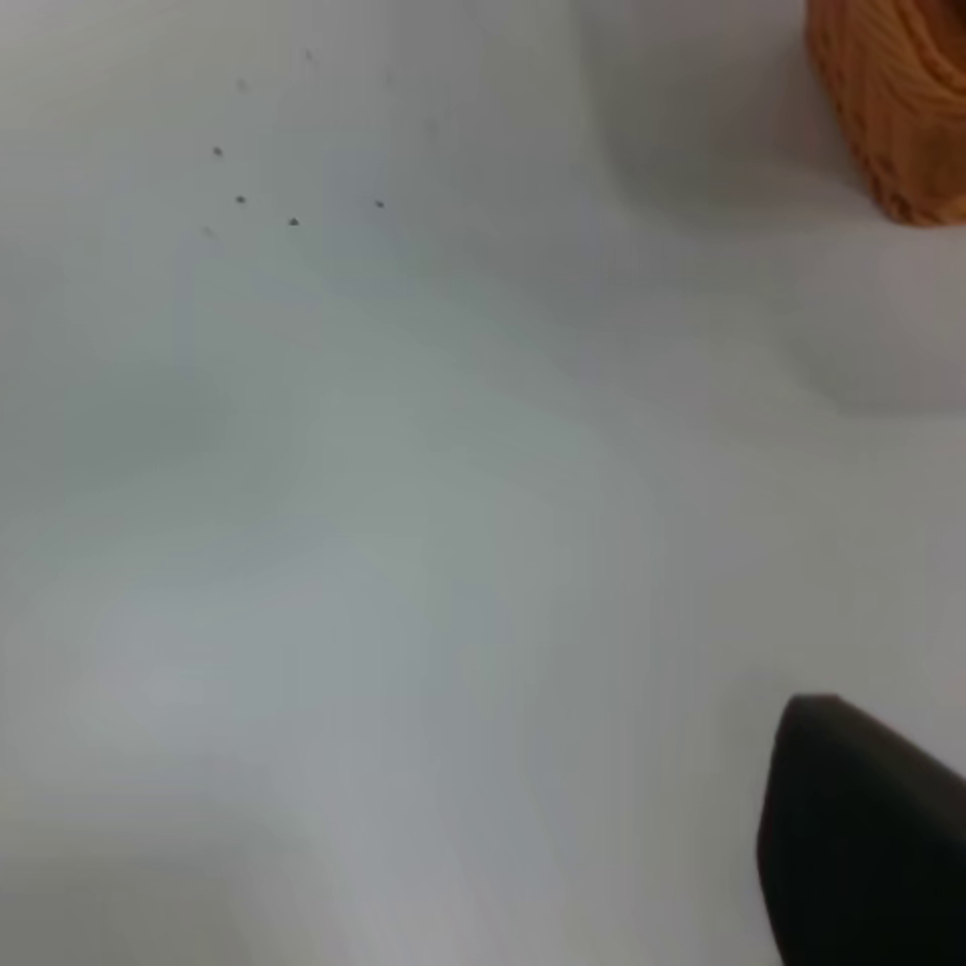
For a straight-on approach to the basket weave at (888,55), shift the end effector 17 cm to the right and 5 cm up.
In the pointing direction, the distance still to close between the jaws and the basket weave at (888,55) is 29 cm.
